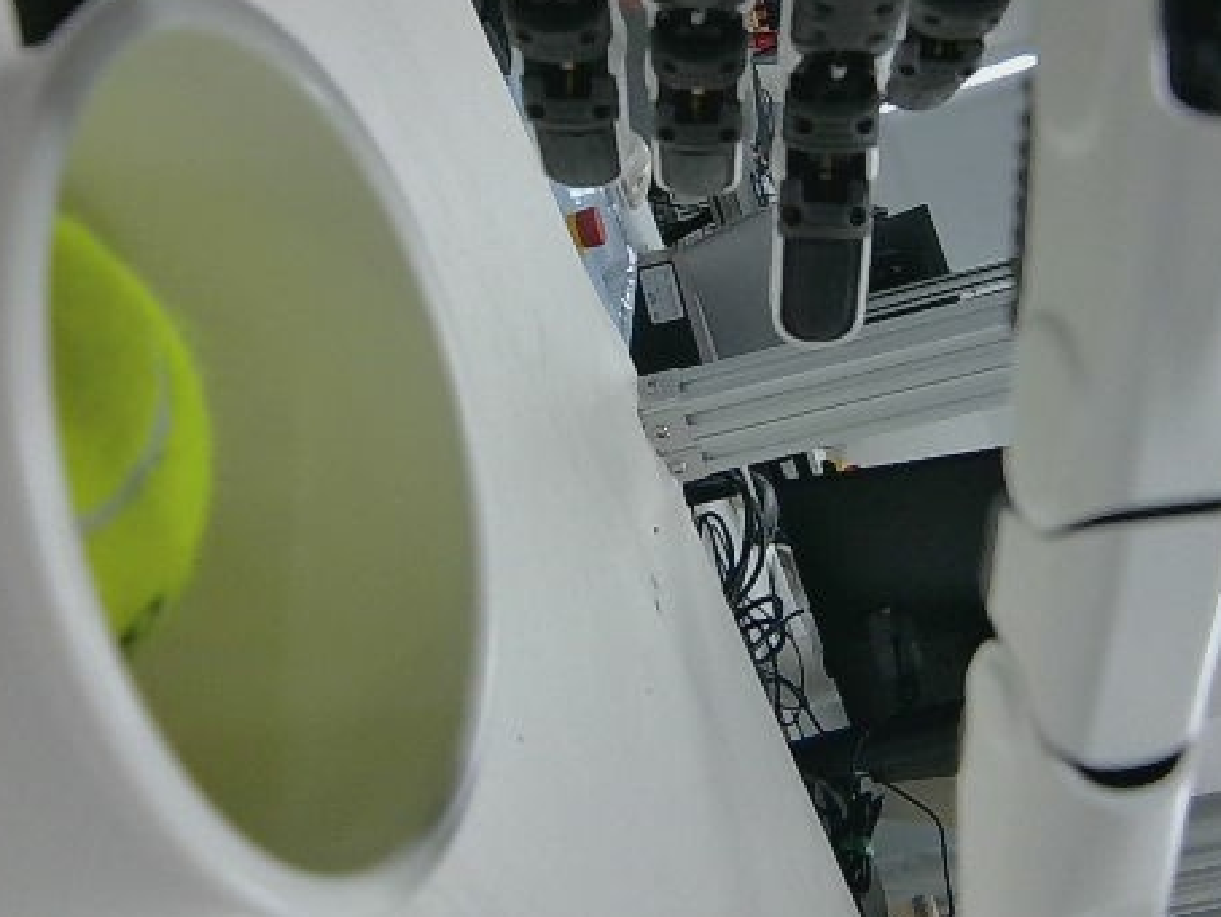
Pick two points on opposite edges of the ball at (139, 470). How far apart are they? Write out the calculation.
Real size ≈ 4.6 cm
Edge pixels: (114, 253), (157, 614)
Size in pixels = sqrt((157 - 114)^2 + (614 - 253)^2) = 364 px
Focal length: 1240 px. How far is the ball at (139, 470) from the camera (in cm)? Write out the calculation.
Depth = focal length * real size / size in pixels = 1240 * 4.6 / 364 = 15.7 cm
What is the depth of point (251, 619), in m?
0.170
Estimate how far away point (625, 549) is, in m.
0.598
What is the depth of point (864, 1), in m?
0.183
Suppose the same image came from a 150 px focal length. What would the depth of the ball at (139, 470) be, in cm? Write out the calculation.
Depth = focal length * real size / size in pixels = 150 * 4.6 / 364 = 1.9 cm
